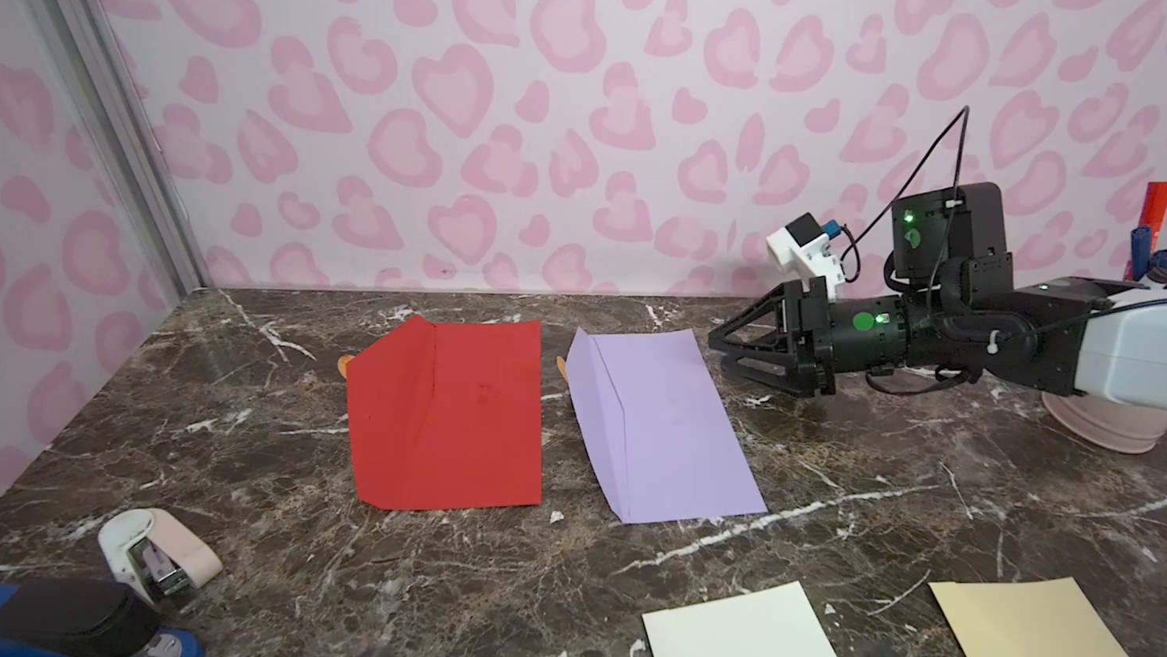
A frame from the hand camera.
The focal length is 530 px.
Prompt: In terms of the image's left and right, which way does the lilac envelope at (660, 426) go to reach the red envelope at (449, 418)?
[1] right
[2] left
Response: 2

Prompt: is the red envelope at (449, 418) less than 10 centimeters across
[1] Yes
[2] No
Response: 2

